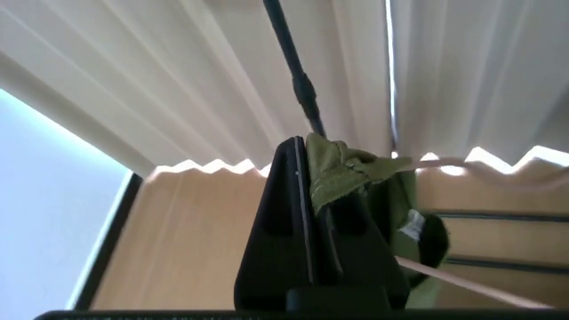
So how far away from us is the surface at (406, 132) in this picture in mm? around 914 mm
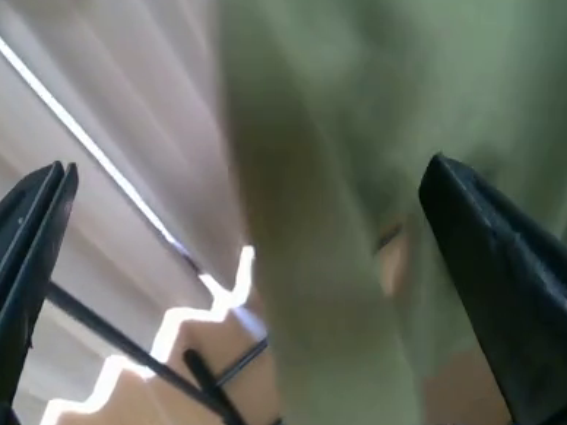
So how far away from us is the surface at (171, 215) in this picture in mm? around 937 mm
